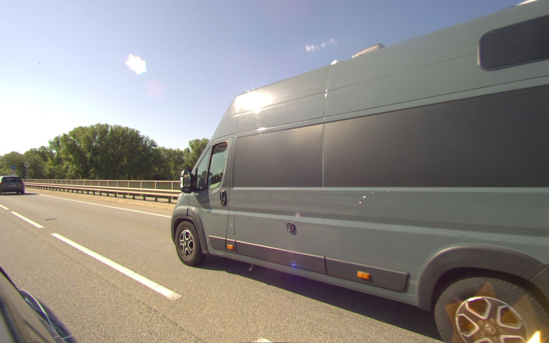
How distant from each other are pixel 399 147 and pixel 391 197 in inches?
16.7

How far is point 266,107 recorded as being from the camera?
3562 mm

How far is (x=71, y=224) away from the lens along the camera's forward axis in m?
9.04

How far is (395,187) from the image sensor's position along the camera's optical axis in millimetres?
2425

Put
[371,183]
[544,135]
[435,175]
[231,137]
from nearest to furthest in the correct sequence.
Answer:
1. [544,135]
2. [435,175]
3. [371,183]
4. [231,137]

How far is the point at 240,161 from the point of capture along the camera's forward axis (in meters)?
3.75

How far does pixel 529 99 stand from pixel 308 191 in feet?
6.09

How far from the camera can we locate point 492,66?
208 cm

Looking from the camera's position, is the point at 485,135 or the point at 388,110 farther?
the point at 388,110

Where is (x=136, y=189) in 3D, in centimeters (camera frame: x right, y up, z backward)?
(-870, -117, -1862)

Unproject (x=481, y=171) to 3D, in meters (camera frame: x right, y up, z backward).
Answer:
(1.52, 0.00, -2.05)

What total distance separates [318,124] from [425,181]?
119cm

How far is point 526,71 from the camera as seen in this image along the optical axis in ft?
6.41

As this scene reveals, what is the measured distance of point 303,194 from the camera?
3.06 meters

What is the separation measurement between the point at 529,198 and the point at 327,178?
5.01ft

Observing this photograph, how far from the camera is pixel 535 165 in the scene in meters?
1.86

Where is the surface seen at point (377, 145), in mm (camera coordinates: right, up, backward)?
(958, 217, -2560)

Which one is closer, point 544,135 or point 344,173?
point 544,135

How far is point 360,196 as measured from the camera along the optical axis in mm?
2670

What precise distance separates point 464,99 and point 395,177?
2.55 ft

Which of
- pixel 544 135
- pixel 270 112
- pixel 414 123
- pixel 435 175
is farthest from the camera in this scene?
pixel 270 112

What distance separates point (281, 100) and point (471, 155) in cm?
203

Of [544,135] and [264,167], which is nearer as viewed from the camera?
[544,135]
